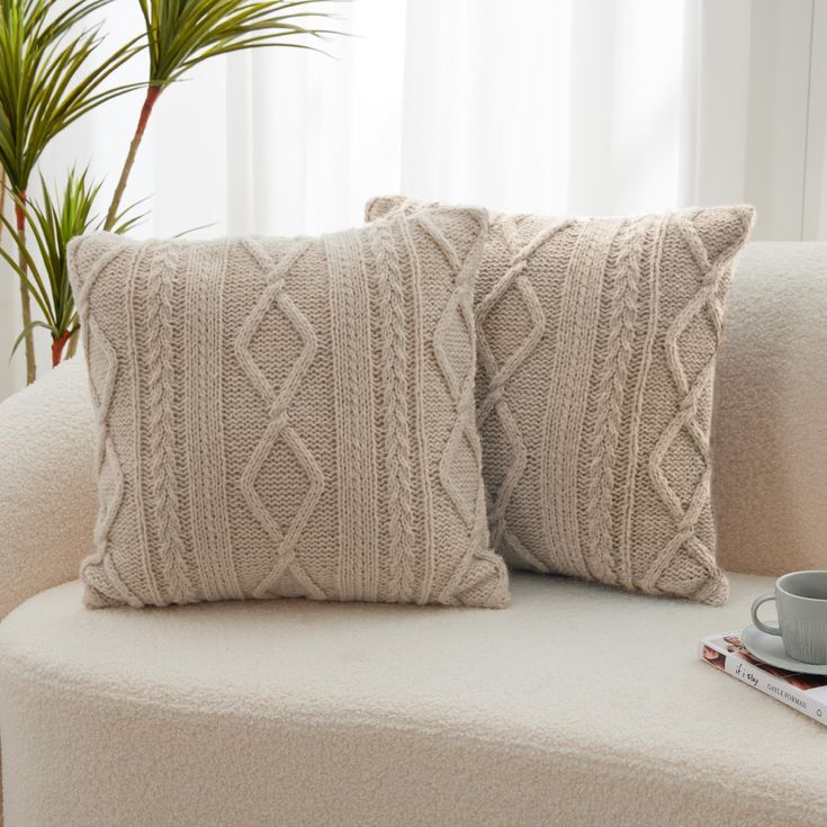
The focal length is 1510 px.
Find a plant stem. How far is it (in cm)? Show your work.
Location: (24, 288)
Opposite edges: (19, 191), (30, 383)
Apparent span = √((30 - 19)² + (383 - 191)²) = 192 px
True span ≈ 28.7 cm
Depth = focal length · true span / apparent span = 1510 · 28.7 / 192 = 225.7 cm
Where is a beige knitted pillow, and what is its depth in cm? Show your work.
Location: (286, 415)
Opposite edges: (93, 395), (478, 442)
Apparent span = √((478 - 93)² + (442 - 395)²) = 388 px
True span ≈ 40.8 cm
Depth = focal length · true span / apparent span = 1510 · 40.8 / 388 = 158.8 cm
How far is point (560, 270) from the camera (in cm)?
166.7
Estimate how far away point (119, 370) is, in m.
1.60
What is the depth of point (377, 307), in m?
1.59
